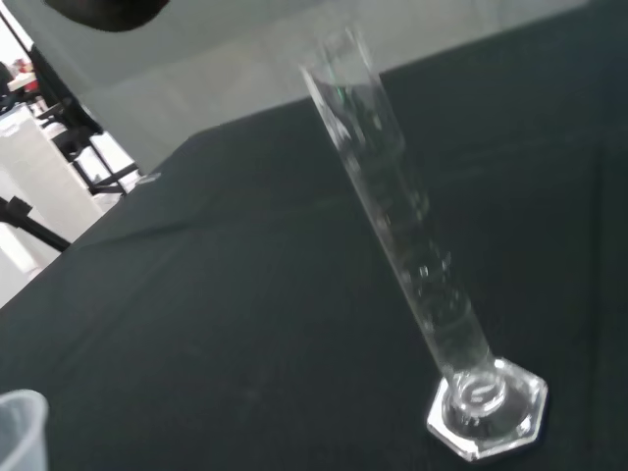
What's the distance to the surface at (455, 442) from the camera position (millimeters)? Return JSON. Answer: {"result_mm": 304}
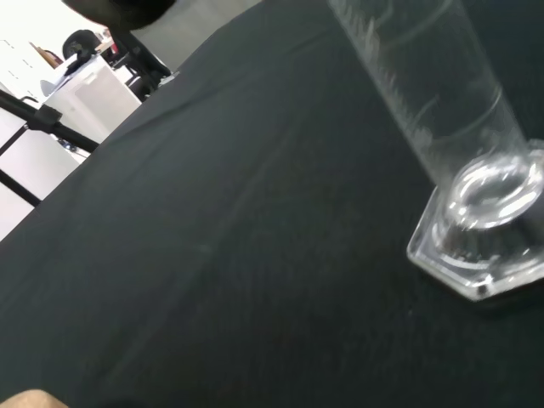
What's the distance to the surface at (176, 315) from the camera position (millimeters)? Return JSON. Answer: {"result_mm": 250}
